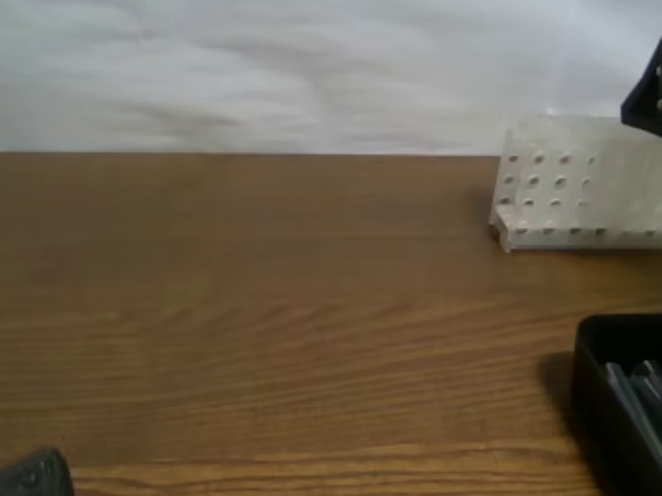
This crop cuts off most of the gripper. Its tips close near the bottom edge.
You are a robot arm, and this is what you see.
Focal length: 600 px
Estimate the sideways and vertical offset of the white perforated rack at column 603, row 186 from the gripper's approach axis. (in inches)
Move the gripper 6.8 in to the right and 3.0 in down.
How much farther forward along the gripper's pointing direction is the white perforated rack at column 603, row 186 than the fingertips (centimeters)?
I'd say 37.4 cm.
